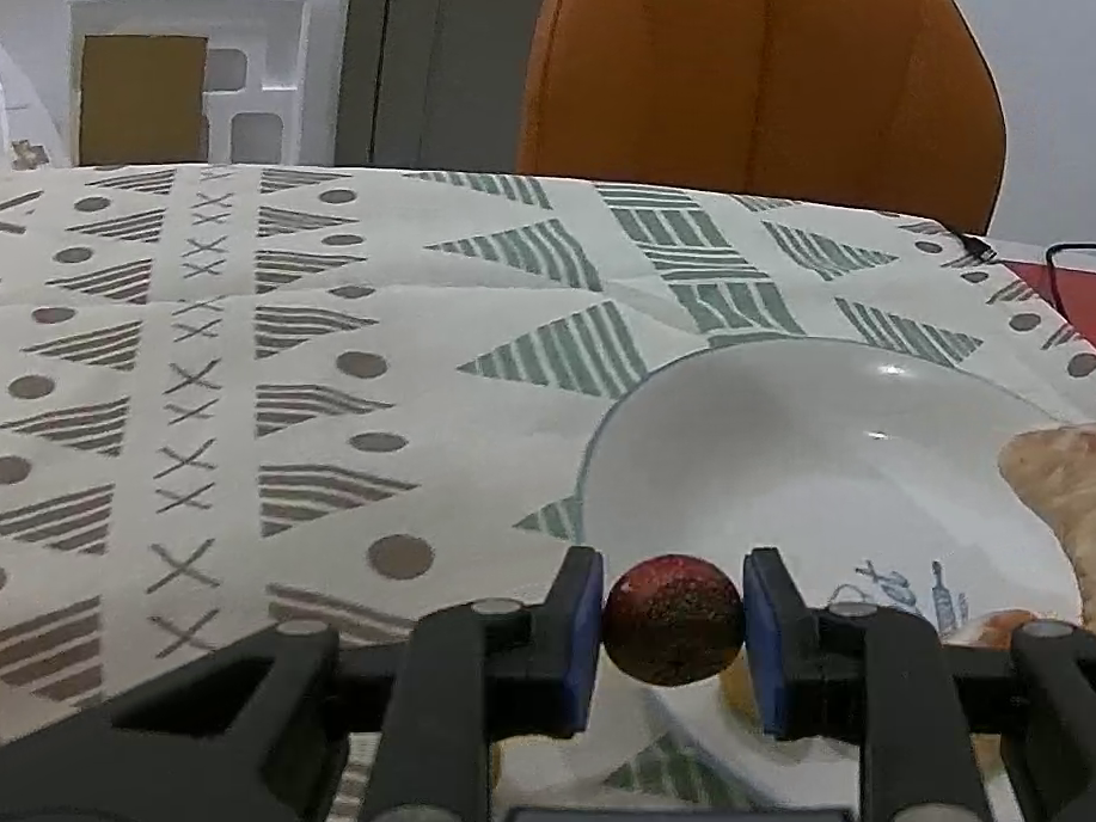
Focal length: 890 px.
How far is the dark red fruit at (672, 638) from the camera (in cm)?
13.4
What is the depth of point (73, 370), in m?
0.269
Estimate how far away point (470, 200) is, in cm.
44.3
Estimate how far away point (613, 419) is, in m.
0.261
